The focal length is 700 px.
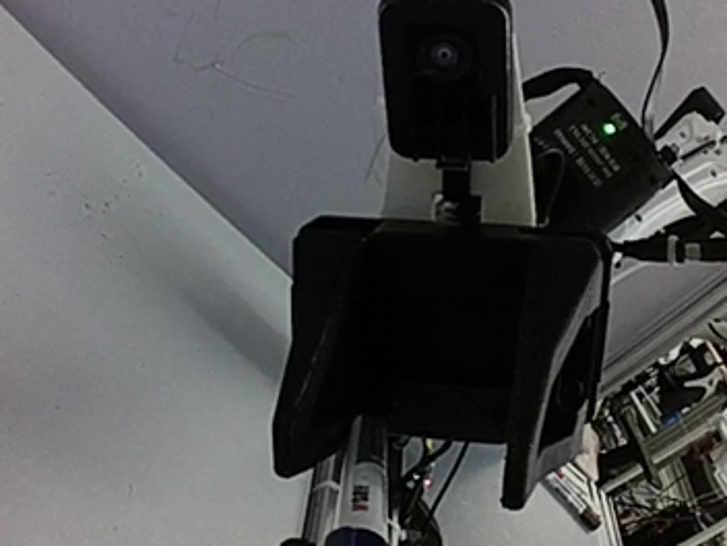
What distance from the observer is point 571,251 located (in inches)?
7.76

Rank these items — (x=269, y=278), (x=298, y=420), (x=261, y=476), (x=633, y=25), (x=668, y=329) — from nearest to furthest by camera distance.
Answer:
(x=298, y=420) → (x=261, y=476) → (x=633, y=25) → (x=269, y=278) → (x=668, y=329)

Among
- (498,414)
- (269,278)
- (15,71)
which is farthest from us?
(269,278)

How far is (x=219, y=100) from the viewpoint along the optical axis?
743 mm

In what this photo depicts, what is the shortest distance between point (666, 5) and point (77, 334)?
643mm

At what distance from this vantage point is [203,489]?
19.94 inches

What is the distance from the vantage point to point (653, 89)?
69.7 cm

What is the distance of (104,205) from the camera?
619 millimetres

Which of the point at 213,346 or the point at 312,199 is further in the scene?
the point at 312,199

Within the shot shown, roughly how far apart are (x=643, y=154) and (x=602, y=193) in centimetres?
2.4

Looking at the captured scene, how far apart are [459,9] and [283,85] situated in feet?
1.903

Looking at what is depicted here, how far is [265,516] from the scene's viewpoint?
53.8 centimetres

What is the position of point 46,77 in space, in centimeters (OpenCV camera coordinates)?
(-32.9, -19.6, 65.7)

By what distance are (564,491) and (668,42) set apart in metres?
0.624

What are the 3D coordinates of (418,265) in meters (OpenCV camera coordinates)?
(0.017, -0.002, 0.213)

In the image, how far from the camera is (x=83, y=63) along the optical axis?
0.730 m

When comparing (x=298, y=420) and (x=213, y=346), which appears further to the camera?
(x=213, y=346)

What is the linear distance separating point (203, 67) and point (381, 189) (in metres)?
0.239

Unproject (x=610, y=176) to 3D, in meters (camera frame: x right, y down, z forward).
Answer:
(0.101, -0.038, 0.273)

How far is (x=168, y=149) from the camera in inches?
30.51

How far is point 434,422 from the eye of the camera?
0.221m

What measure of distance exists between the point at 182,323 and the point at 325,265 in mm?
434

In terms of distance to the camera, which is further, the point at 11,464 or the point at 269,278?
the point at 269,278
